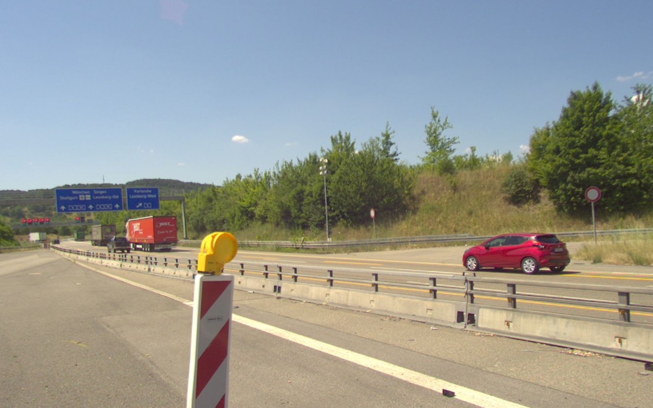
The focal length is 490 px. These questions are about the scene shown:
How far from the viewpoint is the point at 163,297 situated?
14.0 metres

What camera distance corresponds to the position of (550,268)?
1656cm

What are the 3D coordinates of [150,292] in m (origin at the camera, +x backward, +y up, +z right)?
(-15.70, -2.82, -5.81)

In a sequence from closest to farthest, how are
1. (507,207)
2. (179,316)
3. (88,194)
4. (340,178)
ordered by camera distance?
(179,316), (507,207), (340,178), (88,194)

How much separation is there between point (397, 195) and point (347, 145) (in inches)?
425

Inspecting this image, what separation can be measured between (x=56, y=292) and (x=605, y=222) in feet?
116

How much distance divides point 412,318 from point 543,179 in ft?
118

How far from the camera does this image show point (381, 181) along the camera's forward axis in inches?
1782

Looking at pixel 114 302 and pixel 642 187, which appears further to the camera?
pixel 642 187

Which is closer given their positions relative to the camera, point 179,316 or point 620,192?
point 179,316

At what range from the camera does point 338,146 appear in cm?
5364

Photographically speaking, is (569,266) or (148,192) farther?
(148,192)

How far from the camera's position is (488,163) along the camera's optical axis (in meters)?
48.1

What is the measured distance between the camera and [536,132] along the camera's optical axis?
4363 cm

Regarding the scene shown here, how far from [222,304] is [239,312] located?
1.69m

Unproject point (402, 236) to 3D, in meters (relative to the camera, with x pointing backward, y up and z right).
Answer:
(-42.29, -2.74, 6.53)

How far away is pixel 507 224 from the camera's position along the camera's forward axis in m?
40.4

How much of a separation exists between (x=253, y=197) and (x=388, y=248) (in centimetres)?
3354

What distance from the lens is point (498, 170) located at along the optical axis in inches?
1859

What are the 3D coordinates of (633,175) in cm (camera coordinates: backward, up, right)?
(-3434, 185, 2081)

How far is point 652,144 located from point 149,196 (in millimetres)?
65824

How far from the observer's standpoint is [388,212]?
4694cm

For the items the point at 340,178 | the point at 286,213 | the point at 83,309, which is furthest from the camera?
the point at 286,213
